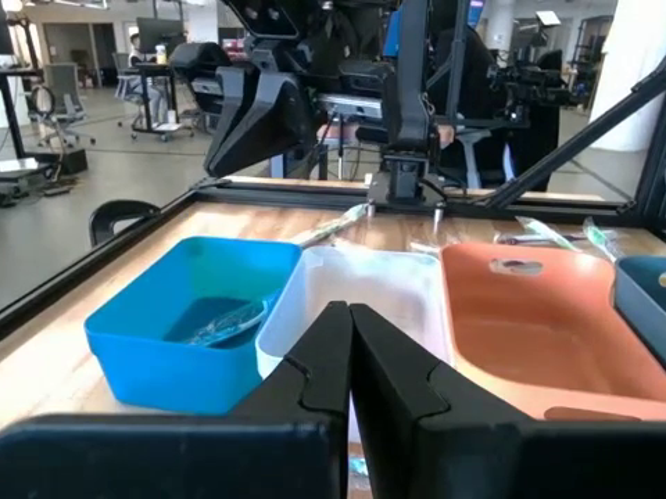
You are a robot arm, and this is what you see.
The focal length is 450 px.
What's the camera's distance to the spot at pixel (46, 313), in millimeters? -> ~452 millimeters
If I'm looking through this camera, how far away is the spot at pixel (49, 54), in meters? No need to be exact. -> ~4.20 meters
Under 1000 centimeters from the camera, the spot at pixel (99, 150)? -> yep
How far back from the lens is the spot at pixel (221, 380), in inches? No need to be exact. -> ~12 inches
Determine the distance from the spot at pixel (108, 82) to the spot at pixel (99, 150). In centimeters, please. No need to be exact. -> ~74 centimeters
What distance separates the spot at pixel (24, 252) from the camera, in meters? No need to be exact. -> ~2.56 meters
